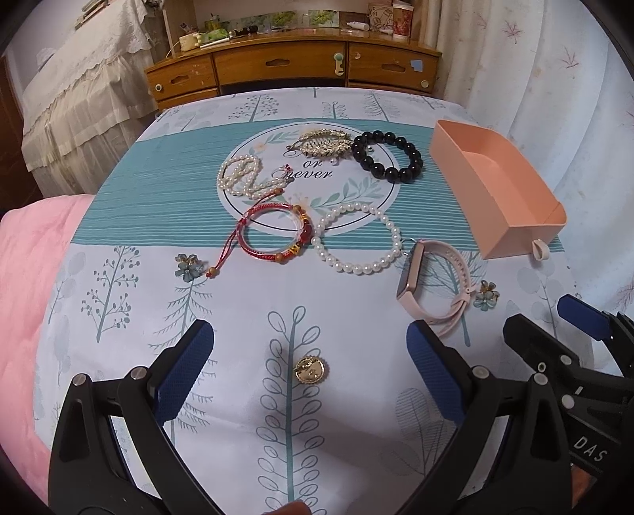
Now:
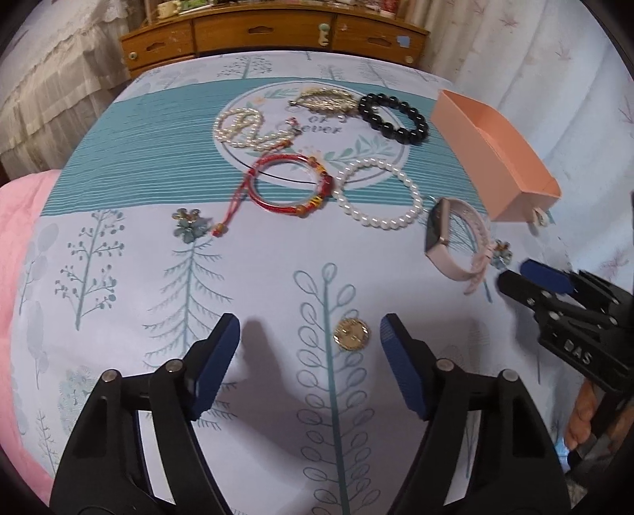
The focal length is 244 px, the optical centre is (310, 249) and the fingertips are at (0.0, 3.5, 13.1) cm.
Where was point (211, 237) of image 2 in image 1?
[205, 278]
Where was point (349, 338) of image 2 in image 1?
[307, 373]
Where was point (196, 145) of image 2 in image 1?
[201, 193]
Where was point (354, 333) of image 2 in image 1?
[312, 369]
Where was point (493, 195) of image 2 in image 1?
[484, 231]
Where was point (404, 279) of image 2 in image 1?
[370, 322]
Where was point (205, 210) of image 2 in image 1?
[203, 255]
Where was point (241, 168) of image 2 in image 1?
[236, 216]
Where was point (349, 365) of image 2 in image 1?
[306, 396]
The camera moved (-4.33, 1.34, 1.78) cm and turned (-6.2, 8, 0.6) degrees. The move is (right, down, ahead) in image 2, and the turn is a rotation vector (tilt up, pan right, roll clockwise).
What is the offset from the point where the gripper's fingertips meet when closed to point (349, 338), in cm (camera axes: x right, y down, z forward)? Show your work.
Match in image 1: (307, 373)
Lens distortion: small
Corrected for the turn = (307, 373) rotated by (6.2, -8, -0.6) degrees = (275, 343)
Shift in x = 275 - 349 = -74 px
Pixels from centre = 275 - 310 = -35 px
Depth = (focal length · move right - pixels from centre · move ahead) / shift = (244 · (-4.33) - (-35) · 1.78) / (-74) = (-1056.52 - (-62.3)) / (-74) = -994.22 / (-74) = 13.4 cm
Right of the camera ≈ 2.3 cm
Down from the camera ≈ 5.2 cm
From the fingertips = (right, down, depth) - fingertips = (2.3, 5.2, 13.4) - (0.0, 3.5, 13.1) = (2.3, 1.7, 0.3) cm
Between the fingers? maybe
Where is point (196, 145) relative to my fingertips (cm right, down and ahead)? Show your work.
Match in image 1: (201, 193)
Lens distortion: too large to triangulate
Depth ≈ 19.8 cm
Right of the camera ≈ -10.9 cm
Down from the camera ≈ -9.9 cm
From the fingertips = (right, down, depth) - fingertips = (-10.9, -9.9, 19.8) - (0.0, 3.5, 13.1) = (-10.9, -13.4, 6.7) cm
Between the fingers? no
